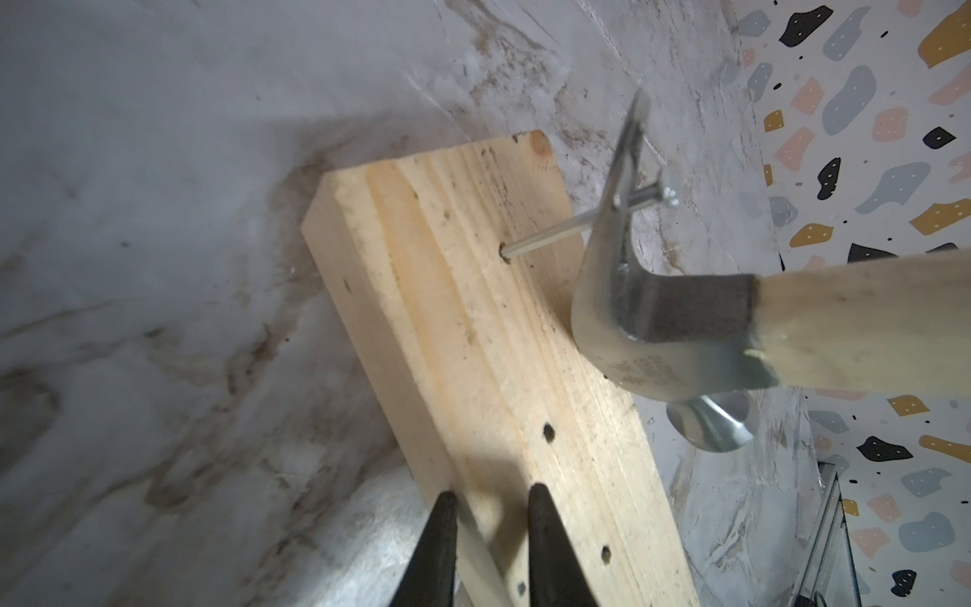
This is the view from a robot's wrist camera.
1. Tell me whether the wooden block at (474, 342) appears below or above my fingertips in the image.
above
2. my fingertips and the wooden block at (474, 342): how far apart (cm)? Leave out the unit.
4.4
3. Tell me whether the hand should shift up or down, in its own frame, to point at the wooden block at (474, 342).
up
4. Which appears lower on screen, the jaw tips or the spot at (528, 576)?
the spot at (528, 576)
